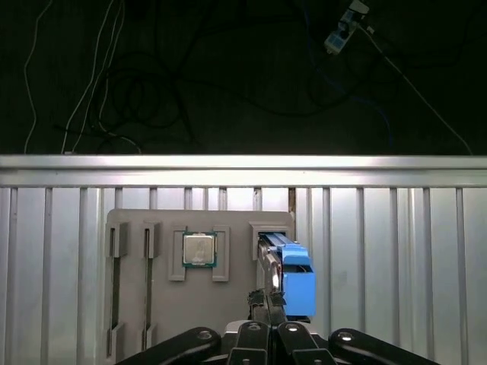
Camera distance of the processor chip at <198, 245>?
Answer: 32.3 cm
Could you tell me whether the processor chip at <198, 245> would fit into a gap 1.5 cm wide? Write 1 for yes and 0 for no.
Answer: 0
